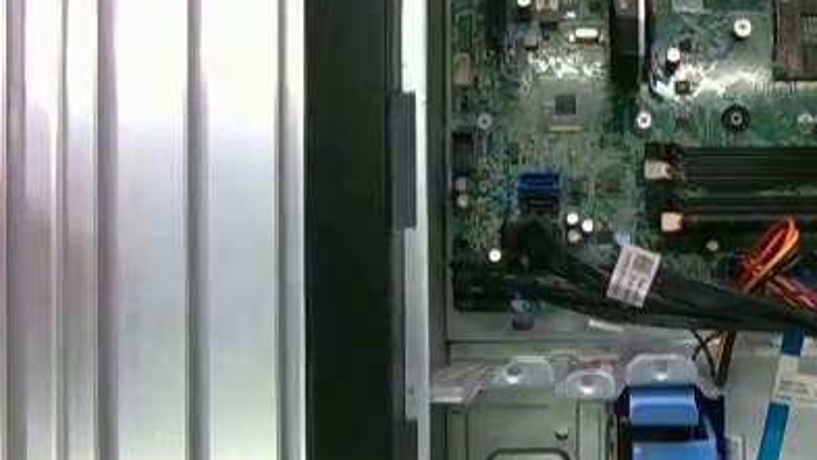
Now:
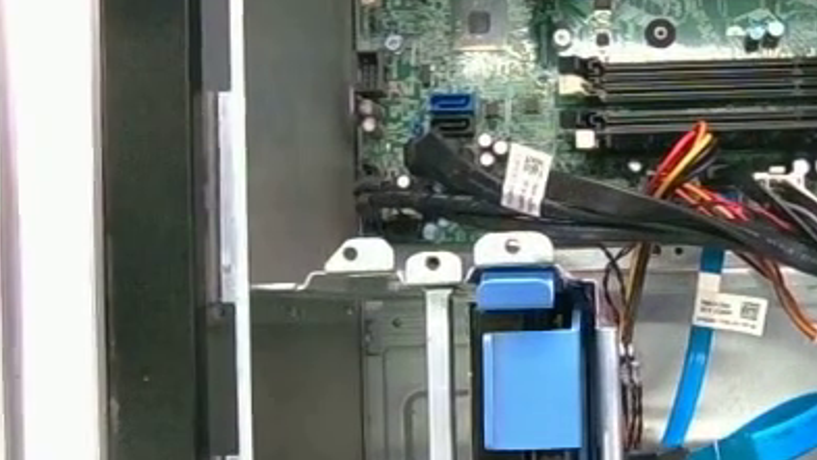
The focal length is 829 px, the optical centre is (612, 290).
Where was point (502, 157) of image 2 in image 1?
[587, 234]
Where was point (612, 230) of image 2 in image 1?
[707, 320]
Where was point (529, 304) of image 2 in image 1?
[676, 422]
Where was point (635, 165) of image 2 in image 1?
[712, 244]
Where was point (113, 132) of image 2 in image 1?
[315, 268]
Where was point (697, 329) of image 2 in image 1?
[775, 407]
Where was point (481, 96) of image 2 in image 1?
[566, 174]
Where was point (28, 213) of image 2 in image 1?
[125, 271]
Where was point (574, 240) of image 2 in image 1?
[669, 324]
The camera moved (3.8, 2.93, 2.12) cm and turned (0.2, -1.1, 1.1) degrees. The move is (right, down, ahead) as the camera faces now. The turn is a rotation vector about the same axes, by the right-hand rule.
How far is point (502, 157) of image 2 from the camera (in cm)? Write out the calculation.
In image 1: (587, 234)
Lens distortion: small
Without the rotation = (587, 234) rotated by (-0.2, 1.1, -1.1) degrees = (602, 237)
Shift in x = 602 − 502 = 100 px
Pixels from centre = 602 − 612 = -10 px
Depth = (focal length × move right − pixels from centre × move ahead) ÷ shift = (829 × 3.8 − (-10) × 2.12) ÷ 100 = (3150.2 − (-21.2)) ÷ 100 = 3171.4 ÷ 100 = 31.7 cm
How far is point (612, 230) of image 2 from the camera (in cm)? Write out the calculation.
In image 1: (707, 320)
Lens distortion: small
Without the rotation = (707, 320) rotated by (-0.2, 1.1, -1.1) degrees = (724, 321)
Shift in x = 724 − 612 = 112 px
Pixels from centre = 724 − 612 = 112 px
Depth = (focal length × move right − pixels from centre × move ahead) ÷ shift = (829 × 3.8 − 112 × 2.12) ÷ 112 = (3150.2 − 237.44) ÷ 112 = 2912.76 ÷ 112 = 26.0 cm
